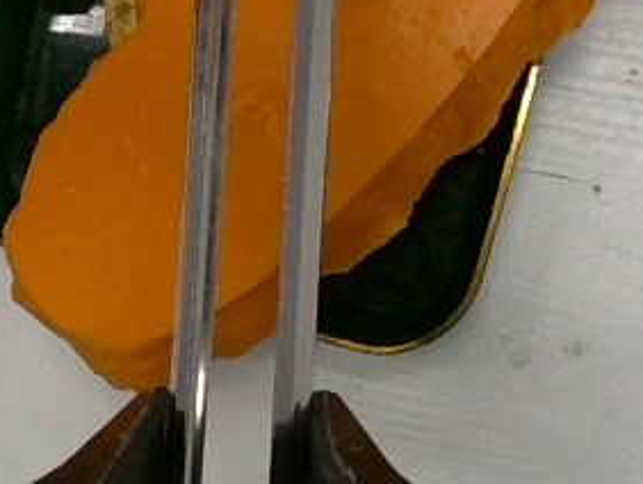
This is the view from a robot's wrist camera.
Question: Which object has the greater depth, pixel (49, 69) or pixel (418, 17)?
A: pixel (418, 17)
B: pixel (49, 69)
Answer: B: pixel (49, 69)

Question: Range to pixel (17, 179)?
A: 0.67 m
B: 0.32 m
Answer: B: 0.32 m

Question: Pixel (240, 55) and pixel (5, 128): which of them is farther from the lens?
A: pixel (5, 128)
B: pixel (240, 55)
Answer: A: pixel (5, 128)

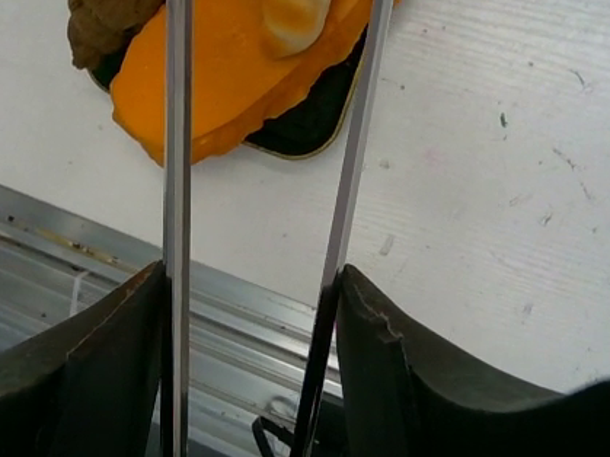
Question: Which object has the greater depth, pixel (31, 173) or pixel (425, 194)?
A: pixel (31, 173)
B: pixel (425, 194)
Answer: A: pixel (31, 173)

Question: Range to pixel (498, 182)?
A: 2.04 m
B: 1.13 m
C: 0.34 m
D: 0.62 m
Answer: C: 0.34 m

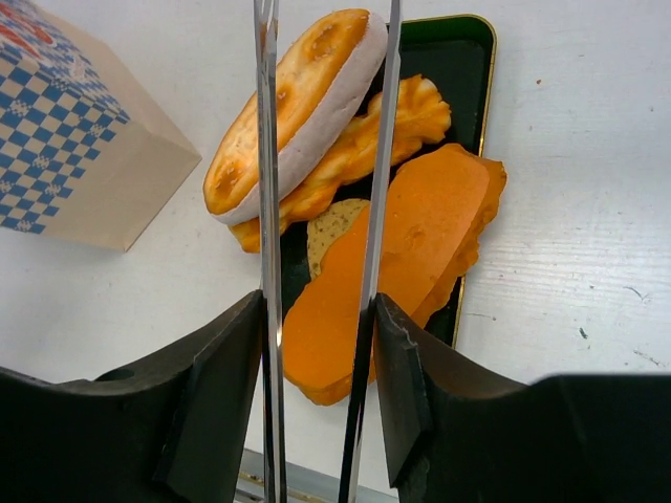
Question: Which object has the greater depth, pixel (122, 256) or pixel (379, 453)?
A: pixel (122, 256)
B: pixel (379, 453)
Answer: A: pixel (122, 256)

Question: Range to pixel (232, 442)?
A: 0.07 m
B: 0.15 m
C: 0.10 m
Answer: C: 0.10 m

